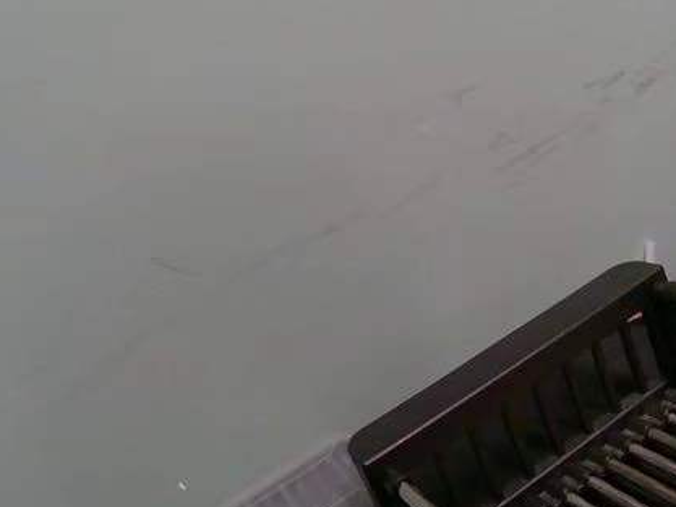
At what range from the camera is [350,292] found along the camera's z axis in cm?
44.9

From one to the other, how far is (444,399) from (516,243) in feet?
0.49

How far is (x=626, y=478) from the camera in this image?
389 mm

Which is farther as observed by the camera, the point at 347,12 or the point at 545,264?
the point at 545,264

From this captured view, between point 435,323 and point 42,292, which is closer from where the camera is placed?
point 42,292

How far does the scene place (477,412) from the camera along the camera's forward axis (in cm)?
39.6

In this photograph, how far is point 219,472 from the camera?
450 mm

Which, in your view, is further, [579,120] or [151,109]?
[579,120]

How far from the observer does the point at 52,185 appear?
1.234 feet

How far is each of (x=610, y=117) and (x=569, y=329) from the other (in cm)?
19.5

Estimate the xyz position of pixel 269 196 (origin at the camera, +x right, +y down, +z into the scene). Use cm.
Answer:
(-4.4, -3.7, 41.6)

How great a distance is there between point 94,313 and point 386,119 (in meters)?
0.22

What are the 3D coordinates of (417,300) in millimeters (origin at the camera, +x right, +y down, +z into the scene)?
(58, 34, 470)

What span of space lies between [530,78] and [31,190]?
34.3 cm

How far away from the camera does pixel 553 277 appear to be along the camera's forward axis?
51.0cm

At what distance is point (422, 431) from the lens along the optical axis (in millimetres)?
384

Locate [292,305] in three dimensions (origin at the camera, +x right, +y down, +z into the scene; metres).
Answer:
(-0.030, 0.035, 0.438)

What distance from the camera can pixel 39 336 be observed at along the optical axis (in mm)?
394

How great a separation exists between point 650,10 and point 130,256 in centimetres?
43.0

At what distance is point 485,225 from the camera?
1.563ft

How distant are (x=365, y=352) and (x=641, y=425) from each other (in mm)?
191
